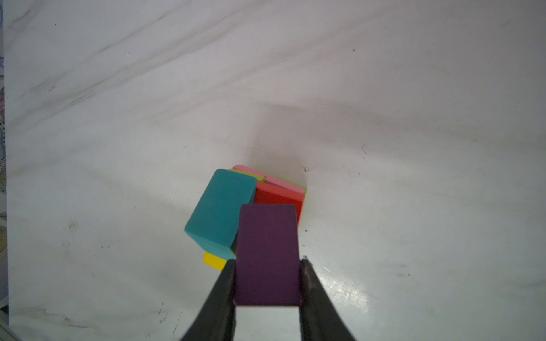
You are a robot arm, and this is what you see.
What would you say the width of the purple block at (268, 253) is? (Unit: mm) 29 millimeters
Using depth, how far is the purple block at (268, 253) from the teal block at (213, 223)? (Unit: mm) I'd say 35 millimeters.
